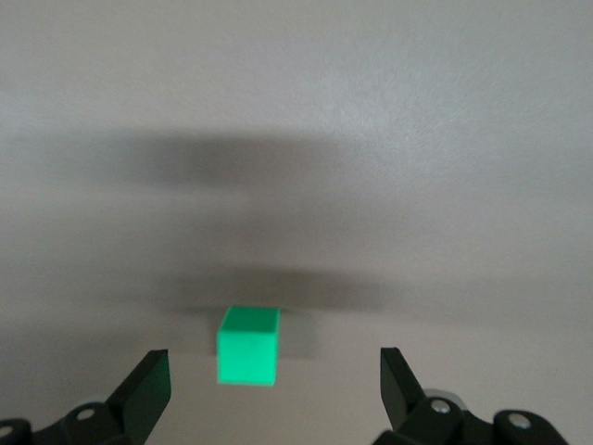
Where along the depth axis is the spot at (508, 181), counting from the camera? In inches, please. Format: JSON
=> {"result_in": 8.4}
Depth-wise, which is further back, the spot at (330, 289) or the spot at (448, 54)? Format: JSON
=> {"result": "spot at (330, 289)"}
At what distance from the camera does the spot at (147, 386) appear? In inches, please. Format: JSON
=> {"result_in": 5.0}
Give me the range from the camera to the spot at (570, 377). In inches, please. Format: JSON
=> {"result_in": 9.7}
Could you work out the distance between the spot at (330, 289) and the spot at (448, 54)? In inches, please. Format: JSON
=> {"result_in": 6.1}
How far back from the lens is the spot at (377, 102)? In inches, please. Format: JSON
=> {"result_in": 8.0}
Range to the spot at (548, 170)? In inches, please. Format: JSON
=> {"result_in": 8.3}
